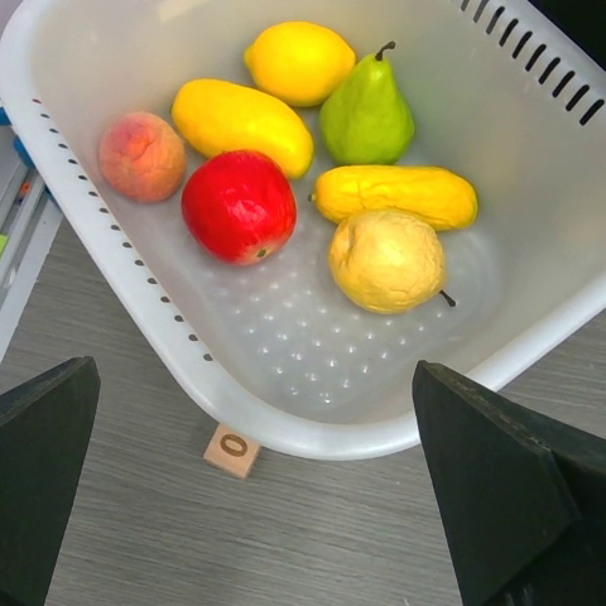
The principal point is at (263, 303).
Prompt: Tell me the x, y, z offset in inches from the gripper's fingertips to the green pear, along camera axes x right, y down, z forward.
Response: (3.0, -6.1, 9.6)

